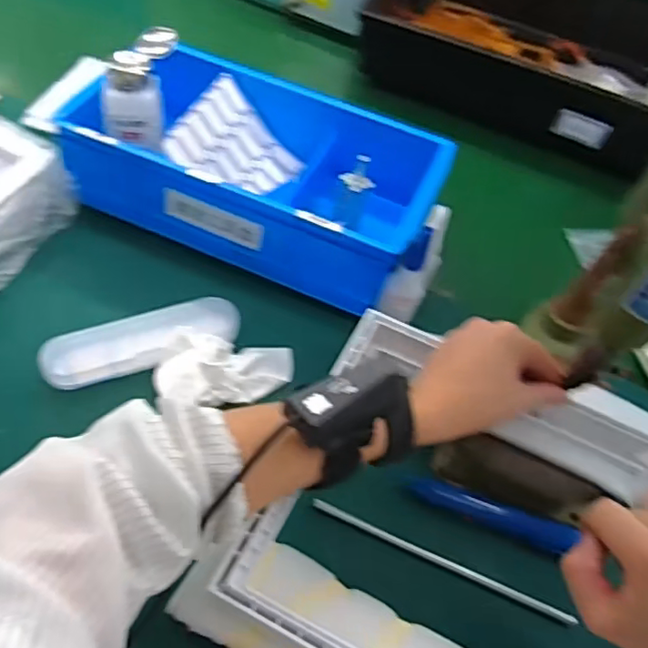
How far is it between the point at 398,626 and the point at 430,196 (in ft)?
1.245

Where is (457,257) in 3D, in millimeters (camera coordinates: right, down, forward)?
(215, -103, 1068)

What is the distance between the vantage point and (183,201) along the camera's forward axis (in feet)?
1.886

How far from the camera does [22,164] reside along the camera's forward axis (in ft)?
1.872

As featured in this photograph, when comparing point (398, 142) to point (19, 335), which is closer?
point (19, 335)

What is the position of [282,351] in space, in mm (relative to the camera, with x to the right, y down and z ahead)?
(-40, 28, 557)

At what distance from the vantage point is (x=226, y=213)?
1.851 feet

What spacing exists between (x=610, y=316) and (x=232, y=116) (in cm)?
41.5

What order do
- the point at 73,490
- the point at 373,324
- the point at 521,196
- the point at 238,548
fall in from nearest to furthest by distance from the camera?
1. the point at 73,490
2. the point at 238,548
3. the point at 373,324
4. the point at 521,196

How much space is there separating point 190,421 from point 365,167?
1.239ft

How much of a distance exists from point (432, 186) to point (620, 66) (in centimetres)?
47.1

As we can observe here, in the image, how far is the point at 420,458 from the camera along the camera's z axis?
0.499 metres

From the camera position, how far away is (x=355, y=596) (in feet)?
1.322

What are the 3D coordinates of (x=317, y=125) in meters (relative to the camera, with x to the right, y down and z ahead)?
(-0.012, -0.207, 0.682)

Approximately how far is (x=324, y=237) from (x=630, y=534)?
1.070ft

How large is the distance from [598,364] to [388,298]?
0.622ft

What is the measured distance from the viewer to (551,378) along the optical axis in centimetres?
48.2

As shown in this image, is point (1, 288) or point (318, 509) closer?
point (318, 509)

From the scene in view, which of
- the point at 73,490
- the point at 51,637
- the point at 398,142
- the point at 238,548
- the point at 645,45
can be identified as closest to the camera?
the point at 51,637

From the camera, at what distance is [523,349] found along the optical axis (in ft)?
1.490

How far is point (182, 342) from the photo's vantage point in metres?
0.506

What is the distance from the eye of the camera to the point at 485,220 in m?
1.018

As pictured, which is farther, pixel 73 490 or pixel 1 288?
pixel 1 288
